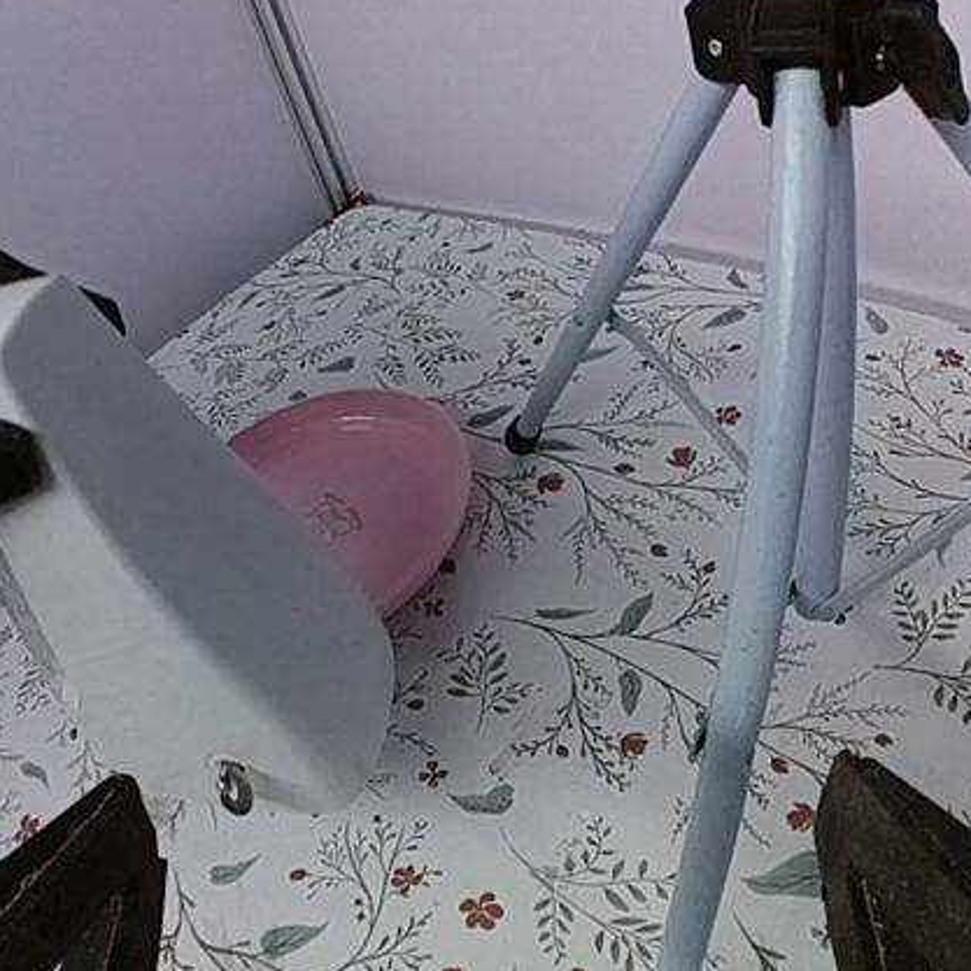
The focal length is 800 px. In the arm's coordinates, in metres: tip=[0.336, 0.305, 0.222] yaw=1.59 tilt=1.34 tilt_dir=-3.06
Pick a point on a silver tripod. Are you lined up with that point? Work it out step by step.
Silver tripod: at (816, 36)
Going straight down, the gripper lands: below the image
Error right in the image ≈ 0.085 m
Error up in the image ≈ 0.114 m
Image right, in the arm's axes = (cos(yaw), sin(yaw)) = (cos(1.59), sin(1.59)) = (-0.019, 1.000)
Image up, in the arm's axes = (-sin(yaw), cos(yaw)) = (-1.000, -0.019)
Move = error right * image right + error up * image up = 0.085 * (-0.019, 1.000) + 0.114 * (-1.000, -0.019) = (-0.116, 0.083) m
New position = tip + move = (0.336, 0.305) + (-0.116, 0.083) = (0.220, 0.388) m
Length of the move = sqrt((-0.116)^2 + 0.083^2) = 0.143 m
Lined up (within 0.02 m)? 0.143 >= 0.02, so no
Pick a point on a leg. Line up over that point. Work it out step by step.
Leg: at (799, 136)
Going straight down, the gripper lands: below the image
Error right in the image ≈ 0.077 m
Error up in the image ≈ 0.109 m
Image right, in the arm's axes = (cos(yaw), sin(yaw)) = (cos(1.59), sin(1.59)) = (-0.019, 1.000)
Image up, in the arm's axes = (-sin(yaw), cos(yaw)) = (-1.000, -0.019)
Move = error right * image right + error up * image up = 0.077 * (-0.019, 1.000) + 0.109 * (-1.000, -0.019) = (-0.110, 0.075) m
New position = tip + move = (0.336, 0.305) + (-0.110, 0.075) = (0.226, 0.380) m
Length of the move = sqrt((-0.110)^2 + 0.075^2) = 0.133 m
Lined up already (within 0.02 m)? 0.133 >= 0.02, so no
